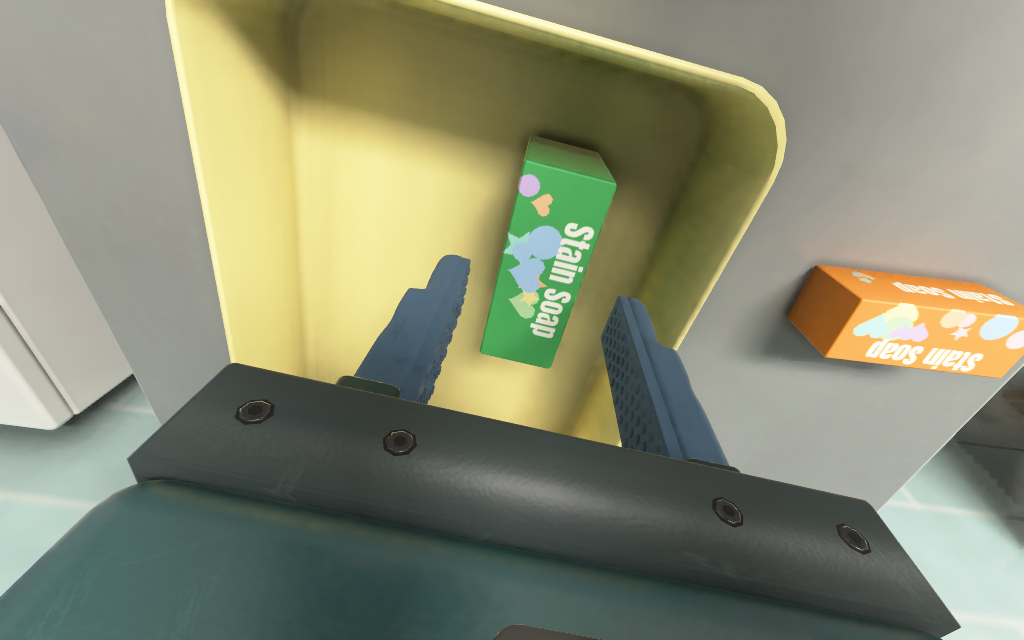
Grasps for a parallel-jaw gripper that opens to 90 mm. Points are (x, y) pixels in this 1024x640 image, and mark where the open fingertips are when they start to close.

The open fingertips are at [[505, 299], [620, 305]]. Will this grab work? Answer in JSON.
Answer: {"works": false, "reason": "finger_hits_object"}

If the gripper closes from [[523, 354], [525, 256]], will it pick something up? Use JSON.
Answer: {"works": false, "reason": "finger_hits_object"}

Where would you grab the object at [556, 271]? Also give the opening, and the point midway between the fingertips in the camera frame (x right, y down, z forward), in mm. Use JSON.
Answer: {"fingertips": [[480, 236], [597, 265]], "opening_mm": 58, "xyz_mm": [13, -33, 193]}

